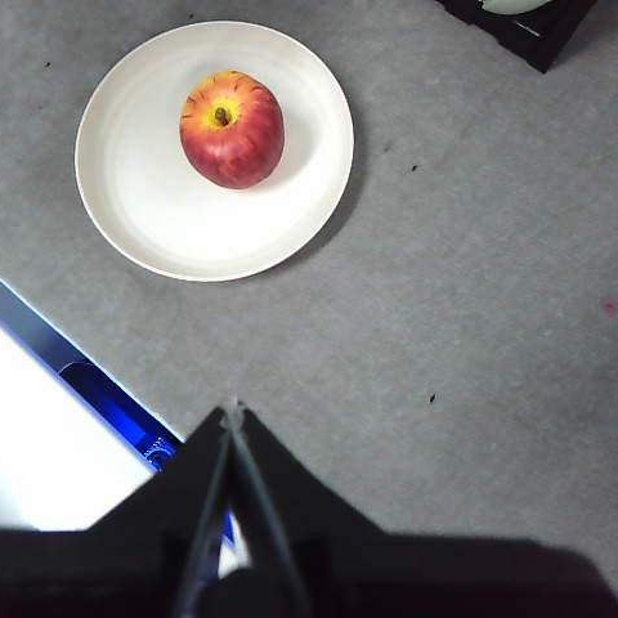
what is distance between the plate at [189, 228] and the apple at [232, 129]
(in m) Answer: ~0.082 m
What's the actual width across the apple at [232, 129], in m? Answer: 0.072 m or so.
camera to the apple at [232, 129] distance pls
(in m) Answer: The camera is 0.373 m from the apple at [232, 129].
